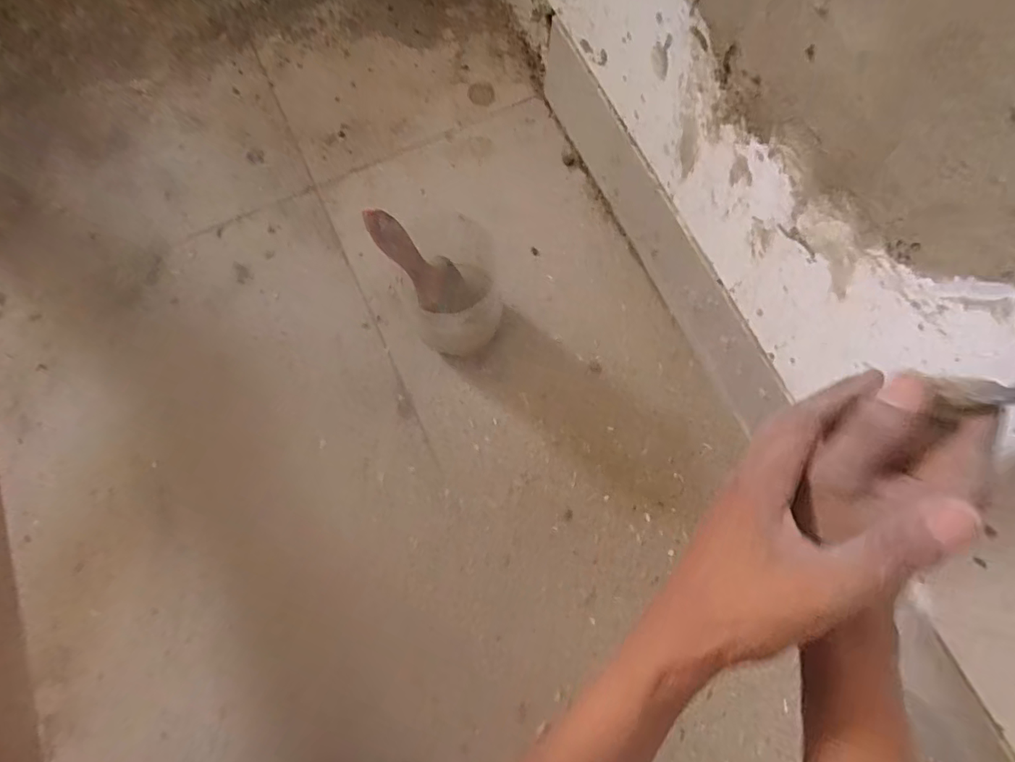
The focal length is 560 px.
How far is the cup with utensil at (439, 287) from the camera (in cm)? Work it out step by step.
Opposite edges: (382, 209), (457, 357)
Physical span ≈ 13.9 cm
Apparent span = √((457 - 382)² + (357 - 209)²) = 166 px
Distance from the camera = focal length × physical span / apparent span = 560 × 13.9 / 166 = 46.9 cm
